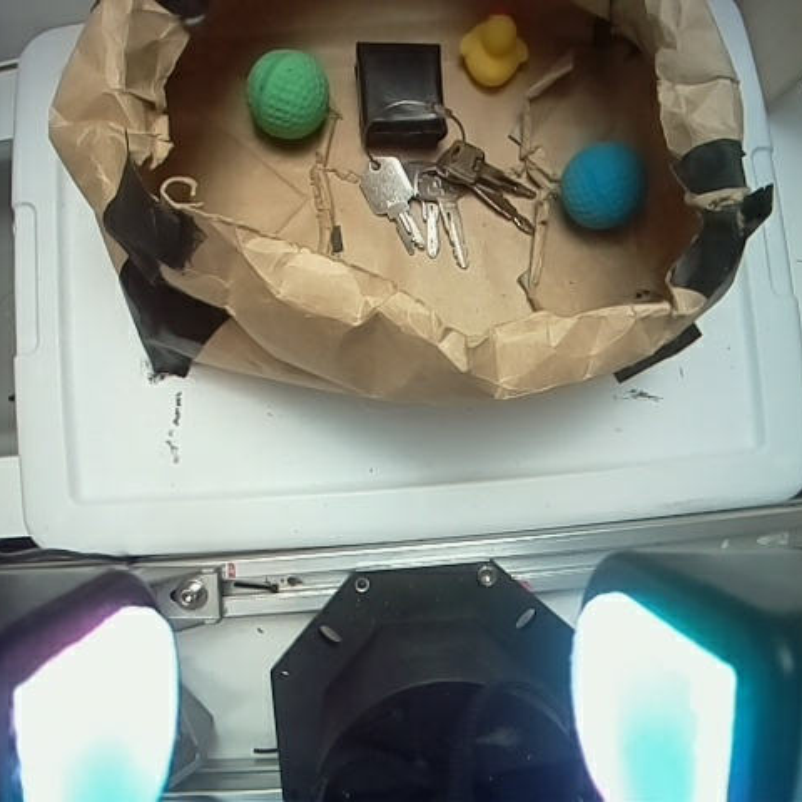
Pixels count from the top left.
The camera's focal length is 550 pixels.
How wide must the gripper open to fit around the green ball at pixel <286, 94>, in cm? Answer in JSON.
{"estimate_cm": 4.1}
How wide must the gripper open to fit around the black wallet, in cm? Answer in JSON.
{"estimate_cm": 4.1}
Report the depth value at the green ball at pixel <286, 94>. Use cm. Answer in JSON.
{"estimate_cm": 25.7}
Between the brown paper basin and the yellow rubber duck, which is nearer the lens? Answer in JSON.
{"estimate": "brown paper basin"}
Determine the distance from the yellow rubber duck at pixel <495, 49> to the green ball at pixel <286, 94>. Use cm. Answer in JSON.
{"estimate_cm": 10.9}
